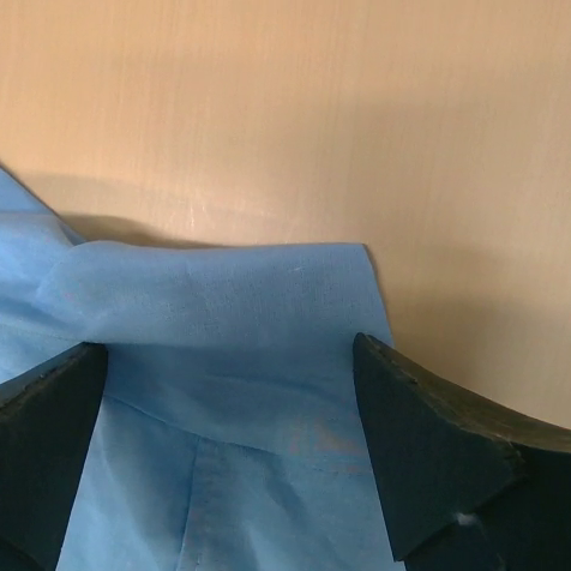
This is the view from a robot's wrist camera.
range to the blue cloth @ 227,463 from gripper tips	4.0 centimeters
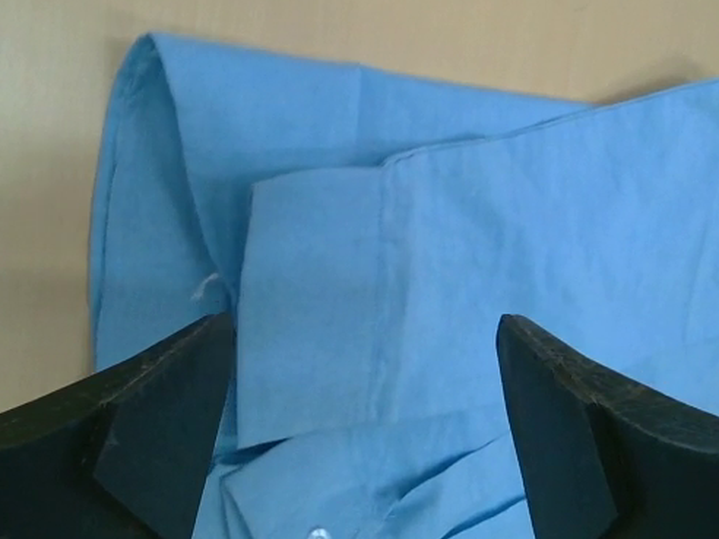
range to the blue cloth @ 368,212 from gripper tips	8.6 centimeters
